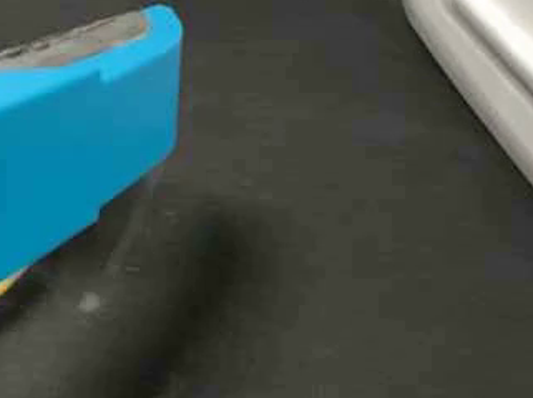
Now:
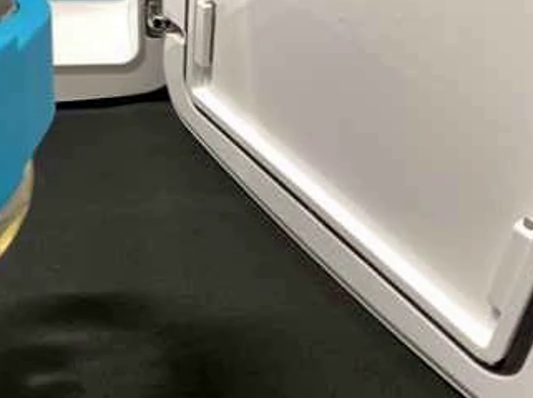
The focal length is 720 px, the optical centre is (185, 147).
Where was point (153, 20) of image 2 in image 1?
out of view
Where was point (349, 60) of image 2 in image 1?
out of view
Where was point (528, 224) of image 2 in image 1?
out of view
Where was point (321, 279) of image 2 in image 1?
out of view
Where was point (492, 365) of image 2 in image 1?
out of view
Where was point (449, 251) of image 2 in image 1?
out of view
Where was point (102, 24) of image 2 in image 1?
out of view
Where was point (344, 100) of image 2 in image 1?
out of view
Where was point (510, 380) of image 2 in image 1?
out of view
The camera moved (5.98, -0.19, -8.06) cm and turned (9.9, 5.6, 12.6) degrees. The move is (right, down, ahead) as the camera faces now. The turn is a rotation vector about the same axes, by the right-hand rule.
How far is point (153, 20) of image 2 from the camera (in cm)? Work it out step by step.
Same point in image 1: out of view, so can't triangulate
Depth by eye ≈ 38.5 cm
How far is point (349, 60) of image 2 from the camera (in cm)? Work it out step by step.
Same point in image 1: out of view, so can't triangulate
Depth by eye ≈ 27.1 cm
